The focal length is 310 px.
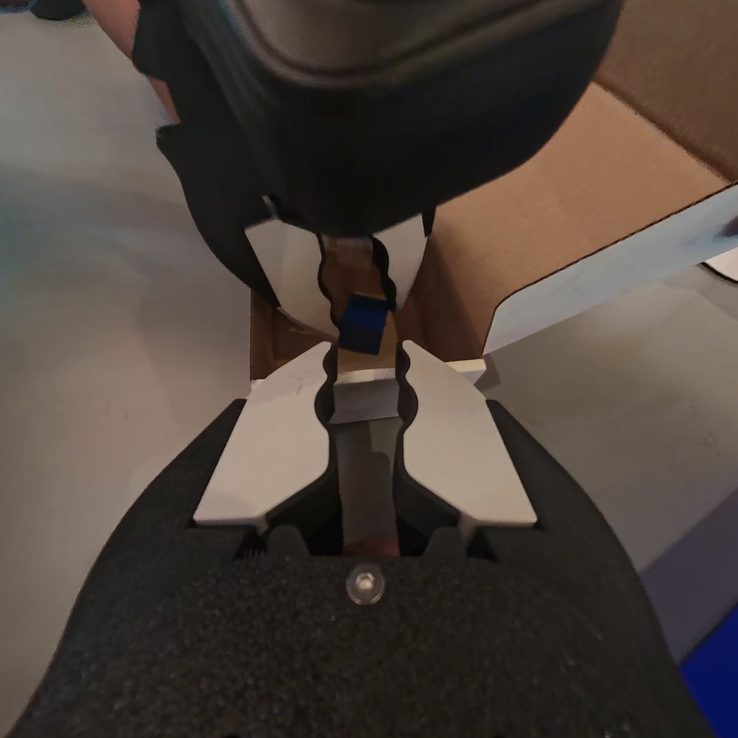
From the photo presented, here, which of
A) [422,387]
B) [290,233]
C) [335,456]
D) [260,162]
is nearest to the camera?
[260,162]

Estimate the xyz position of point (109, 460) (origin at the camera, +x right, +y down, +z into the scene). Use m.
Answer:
(-0.133, 0.047, 0.159)

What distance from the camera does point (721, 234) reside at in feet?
0.366

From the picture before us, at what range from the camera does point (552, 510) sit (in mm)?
64

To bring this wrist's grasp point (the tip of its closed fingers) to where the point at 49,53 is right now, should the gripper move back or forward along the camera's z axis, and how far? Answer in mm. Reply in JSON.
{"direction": "forward", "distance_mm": 252}

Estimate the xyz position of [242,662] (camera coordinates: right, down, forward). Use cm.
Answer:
(-1.7, 3.9, 4.1)

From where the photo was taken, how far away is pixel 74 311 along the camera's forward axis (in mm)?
202

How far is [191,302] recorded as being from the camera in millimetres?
214

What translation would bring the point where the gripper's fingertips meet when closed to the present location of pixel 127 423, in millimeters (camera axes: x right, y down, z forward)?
(-131, 40, 26)

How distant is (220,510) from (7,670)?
5.86 inches

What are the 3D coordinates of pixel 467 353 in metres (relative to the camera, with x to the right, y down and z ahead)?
(0.046, -0.007, 0.147)

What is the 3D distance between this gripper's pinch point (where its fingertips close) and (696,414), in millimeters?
221

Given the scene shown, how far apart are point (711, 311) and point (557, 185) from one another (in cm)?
22.1

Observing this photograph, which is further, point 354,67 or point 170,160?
point 170,160

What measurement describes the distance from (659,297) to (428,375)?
0.268 metres

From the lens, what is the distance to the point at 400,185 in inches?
1.53

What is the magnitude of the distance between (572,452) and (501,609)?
166 millimetres

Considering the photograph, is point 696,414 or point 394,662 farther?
point 696,414

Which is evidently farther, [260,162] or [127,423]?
[127,423]

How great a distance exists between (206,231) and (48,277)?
19.5 centimetres

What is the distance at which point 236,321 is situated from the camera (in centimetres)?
20.9

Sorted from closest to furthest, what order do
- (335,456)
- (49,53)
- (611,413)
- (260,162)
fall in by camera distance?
(260,162), (335,456), (611,413), (49,53)

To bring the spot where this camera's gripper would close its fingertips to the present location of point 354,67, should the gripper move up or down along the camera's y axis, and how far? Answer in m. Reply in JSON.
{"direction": "up", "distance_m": 0.020}

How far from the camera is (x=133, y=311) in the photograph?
20.6 centimetres

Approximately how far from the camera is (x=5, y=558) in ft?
0.445

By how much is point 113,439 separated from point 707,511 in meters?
0.321

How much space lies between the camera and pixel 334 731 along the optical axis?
0.036m
